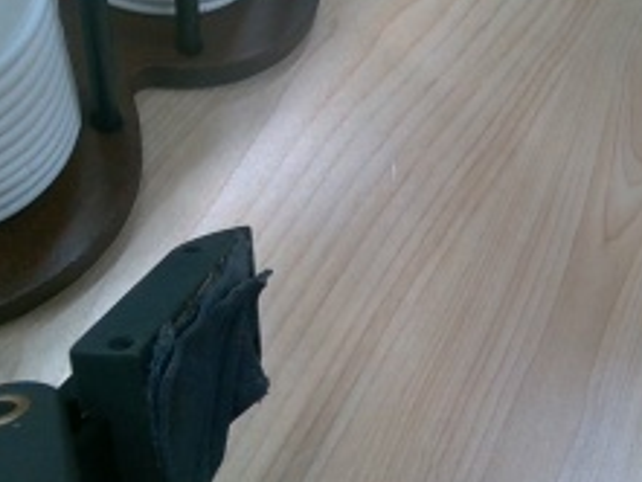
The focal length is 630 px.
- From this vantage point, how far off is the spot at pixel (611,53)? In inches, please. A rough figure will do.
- roughly 11 in
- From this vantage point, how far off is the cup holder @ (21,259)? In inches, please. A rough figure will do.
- roughly 7 in
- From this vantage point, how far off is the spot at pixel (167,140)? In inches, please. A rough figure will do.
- roughly 8 in
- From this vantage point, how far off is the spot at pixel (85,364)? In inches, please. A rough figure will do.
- roughly 3 in
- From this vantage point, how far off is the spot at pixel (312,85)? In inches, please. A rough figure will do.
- roughly 9 in
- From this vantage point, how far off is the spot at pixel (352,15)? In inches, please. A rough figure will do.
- roughly 10 in
